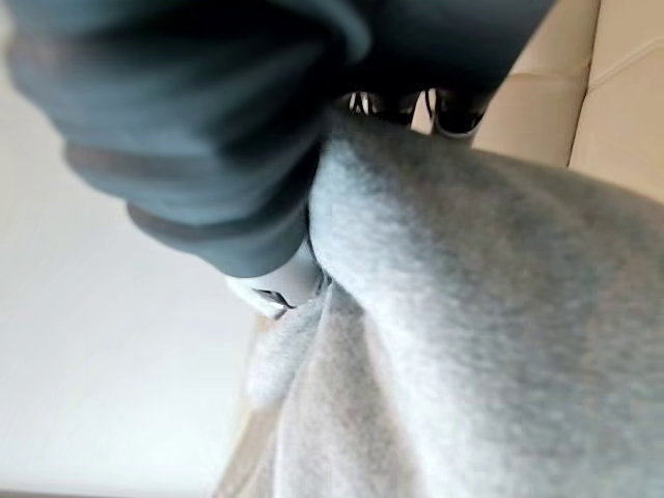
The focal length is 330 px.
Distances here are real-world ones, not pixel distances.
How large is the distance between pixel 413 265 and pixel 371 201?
0.69 inches

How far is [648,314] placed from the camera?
73 millimetres

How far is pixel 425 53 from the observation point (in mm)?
68

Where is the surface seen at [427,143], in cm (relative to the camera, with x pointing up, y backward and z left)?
(3.1, -8.6, -2.9)

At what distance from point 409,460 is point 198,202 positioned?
7.3 cm

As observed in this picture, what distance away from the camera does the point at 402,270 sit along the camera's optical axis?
0.253 feet

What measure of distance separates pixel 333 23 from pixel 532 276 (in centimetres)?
6.7

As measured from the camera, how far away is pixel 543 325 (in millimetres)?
72

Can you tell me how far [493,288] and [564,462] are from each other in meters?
0.035

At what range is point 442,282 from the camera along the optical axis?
7.4 centimetres

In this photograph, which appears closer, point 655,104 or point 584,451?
point 584,451

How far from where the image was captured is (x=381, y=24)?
0.187 ft

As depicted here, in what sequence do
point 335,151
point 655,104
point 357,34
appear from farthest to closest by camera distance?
point 655,104, point 335,151, point 357,34

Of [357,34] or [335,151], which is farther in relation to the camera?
[335,151]

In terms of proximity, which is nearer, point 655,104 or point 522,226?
point 522,226

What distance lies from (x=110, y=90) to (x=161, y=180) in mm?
14

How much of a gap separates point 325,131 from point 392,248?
0.102ft

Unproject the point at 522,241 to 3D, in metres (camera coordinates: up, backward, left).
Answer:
(0.005, -0.078, -0.049)

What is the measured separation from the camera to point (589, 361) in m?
0.070

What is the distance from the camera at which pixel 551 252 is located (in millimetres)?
77

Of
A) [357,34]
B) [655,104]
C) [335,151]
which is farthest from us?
[655,104]

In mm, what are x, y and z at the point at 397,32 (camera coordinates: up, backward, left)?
(42, -60, -15)

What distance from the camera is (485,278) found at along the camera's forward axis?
0.075 metres
